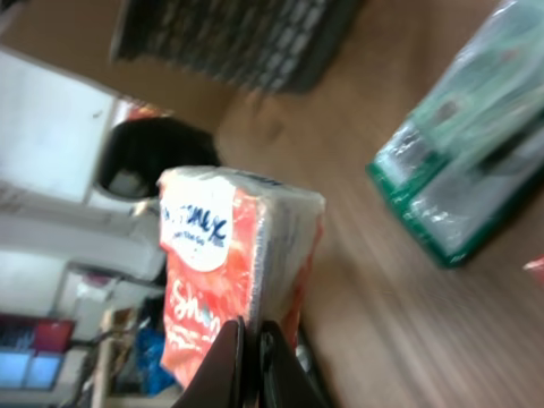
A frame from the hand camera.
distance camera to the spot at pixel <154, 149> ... 1532 millimeters.
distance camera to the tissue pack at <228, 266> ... 97 millimeters.
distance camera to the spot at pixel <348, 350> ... 364 millimeters.
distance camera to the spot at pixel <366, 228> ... 386 millimeters.
